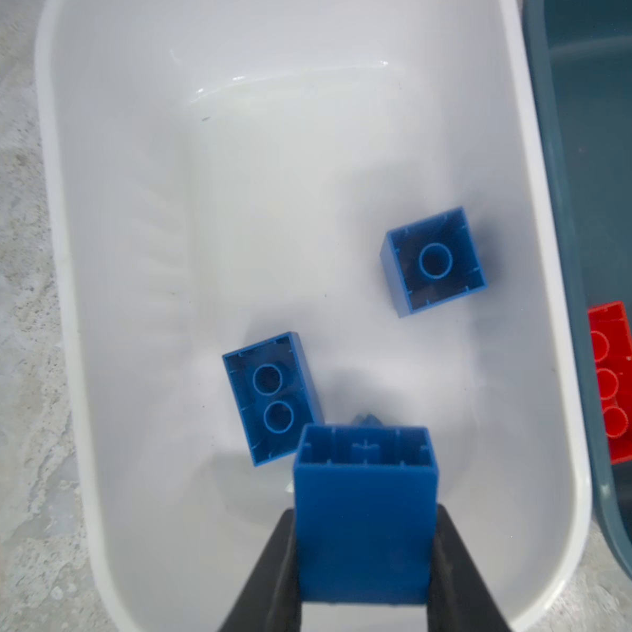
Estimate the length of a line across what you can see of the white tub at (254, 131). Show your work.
Physical size: about 16.3 cm
Edges: (65, 337), (561, 284)
Size in pixels = sqrt((561 - 65)^2 + (337 - 284)^2) = 499 px
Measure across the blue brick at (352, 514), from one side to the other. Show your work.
Physical size: about 3.1 cm
Edges: (295, 513), (436, 516)
Size in pixels = sqrt((436 - 295)^2 + (516 - 513)^2) = 141 px
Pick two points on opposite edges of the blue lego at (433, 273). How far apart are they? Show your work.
Physical size: about 3.1 cm
Edges: (417, 222), (443, 301)
Size in pixels = sqrt((443 - 417)^2 + (301 - 222)^2) = 83 px
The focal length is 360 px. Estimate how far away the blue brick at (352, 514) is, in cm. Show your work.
Depth = focal length * physical size / size in pixels = 360 * 3.1 / 141 = 7.9 cm
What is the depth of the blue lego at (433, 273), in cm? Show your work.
Depth = focal length * physical size / size in pixels = 360 * 3.1 / 83 = 13.4 cm
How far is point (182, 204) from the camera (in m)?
0.180
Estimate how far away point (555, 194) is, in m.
0.117
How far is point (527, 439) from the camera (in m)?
0.140
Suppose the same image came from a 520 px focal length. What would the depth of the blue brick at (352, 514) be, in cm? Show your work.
Depth = focal length * physical size / size in pixels = 520 * 3.1 / 141 = 11.4 cm
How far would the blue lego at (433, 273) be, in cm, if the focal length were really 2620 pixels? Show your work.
Depth = focal length * physical size / size in pixels = 2620 * 3.1 / 83 = 97.9 cm
